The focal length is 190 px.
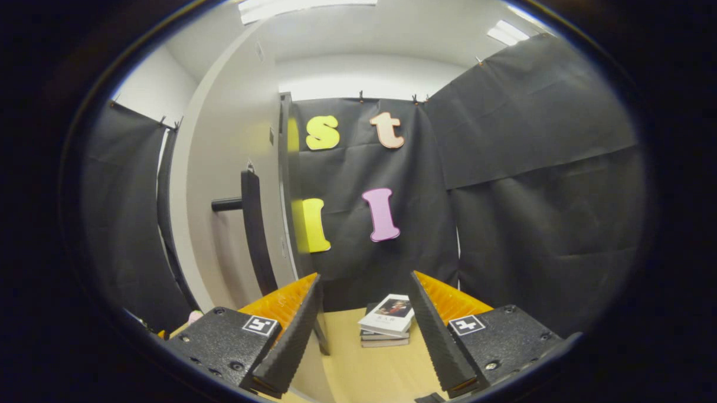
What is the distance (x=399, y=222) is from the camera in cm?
102.1

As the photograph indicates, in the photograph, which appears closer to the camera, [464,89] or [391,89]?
[464,89]

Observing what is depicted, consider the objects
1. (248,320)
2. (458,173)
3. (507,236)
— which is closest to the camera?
(248,320)

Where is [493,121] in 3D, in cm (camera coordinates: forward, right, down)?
(65.3, 63.6, -43.5)

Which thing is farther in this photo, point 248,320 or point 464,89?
point 464,89

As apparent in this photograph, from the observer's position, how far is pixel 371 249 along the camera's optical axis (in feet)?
3.25

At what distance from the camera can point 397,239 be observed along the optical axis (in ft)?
3.30

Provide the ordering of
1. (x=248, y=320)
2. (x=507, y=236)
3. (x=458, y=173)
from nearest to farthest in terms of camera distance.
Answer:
1. (x=248, y=320)
2. (x=507, y=236)
3. (x=458, y=173)

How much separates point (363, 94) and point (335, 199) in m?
0.90

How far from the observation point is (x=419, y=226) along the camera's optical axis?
1.02 metres

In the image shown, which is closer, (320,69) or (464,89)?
(464,89)

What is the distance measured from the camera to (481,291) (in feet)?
2.52

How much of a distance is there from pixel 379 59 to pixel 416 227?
162.2 cm

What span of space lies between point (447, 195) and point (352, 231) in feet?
1.99

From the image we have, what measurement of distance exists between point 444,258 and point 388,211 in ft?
1.53

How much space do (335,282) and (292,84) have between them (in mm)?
1630

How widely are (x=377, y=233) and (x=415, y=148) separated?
24.61 inches

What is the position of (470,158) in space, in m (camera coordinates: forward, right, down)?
(0.845, 0.585, -0.258)

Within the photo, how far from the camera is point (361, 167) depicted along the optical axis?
3.472ft

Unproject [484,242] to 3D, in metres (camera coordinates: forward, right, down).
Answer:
(0.791, 0.642, 0.235)

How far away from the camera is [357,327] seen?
2.085 feet

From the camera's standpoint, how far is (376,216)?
1003 mm

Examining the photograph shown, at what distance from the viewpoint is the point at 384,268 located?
3.224 feet
